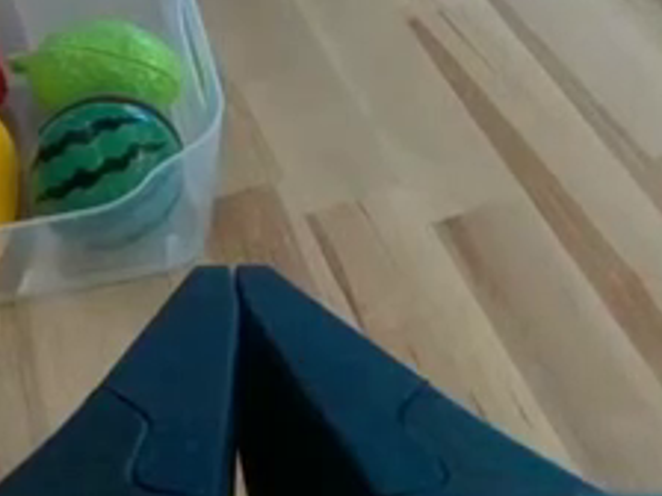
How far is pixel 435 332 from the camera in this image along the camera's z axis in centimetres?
38.4

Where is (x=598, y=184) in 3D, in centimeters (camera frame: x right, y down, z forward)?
(10.8, -2.8, 42.8)

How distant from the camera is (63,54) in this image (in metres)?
0.385

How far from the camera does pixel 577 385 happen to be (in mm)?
377

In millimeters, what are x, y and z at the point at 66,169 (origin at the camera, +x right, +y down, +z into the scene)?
(-102, -30, 361)

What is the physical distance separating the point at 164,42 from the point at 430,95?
124 mm

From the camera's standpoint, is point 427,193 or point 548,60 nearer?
point 427,193

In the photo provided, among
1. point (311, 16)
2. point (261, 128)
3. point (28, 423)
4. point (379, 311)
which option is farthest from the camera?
point (311, 16)

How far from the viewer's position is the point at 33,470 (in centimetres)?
6.3

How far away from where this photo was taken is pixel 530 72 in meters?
0.461

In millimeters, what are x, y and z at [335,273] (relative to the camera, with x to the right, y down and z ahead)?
(0, 9, 394)

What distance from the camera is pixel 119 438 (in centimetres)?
6.7

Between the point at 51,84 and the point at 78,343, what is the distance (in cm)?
10.9

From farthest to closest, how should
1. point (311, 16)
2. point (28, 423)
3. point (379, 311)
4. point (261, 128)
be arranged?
point (311, 16) > point (261, 128) > point (379, 311) > point (28, 423)

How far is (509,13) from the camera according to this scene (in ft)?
1.587

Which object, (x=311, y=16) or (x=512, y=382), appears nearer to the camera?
(x=512, y=382)

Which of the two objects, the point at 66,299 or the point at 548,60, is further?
the point at 548,60

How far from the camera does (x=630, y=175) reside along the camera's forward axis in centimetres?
43.2

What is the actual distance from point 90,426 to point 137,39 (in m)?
0.347

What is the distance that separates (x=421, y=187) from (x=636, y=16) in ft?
0.501

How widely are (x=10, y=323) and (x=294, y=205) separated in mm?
127

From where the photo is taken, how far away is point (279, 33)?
0.467 meters
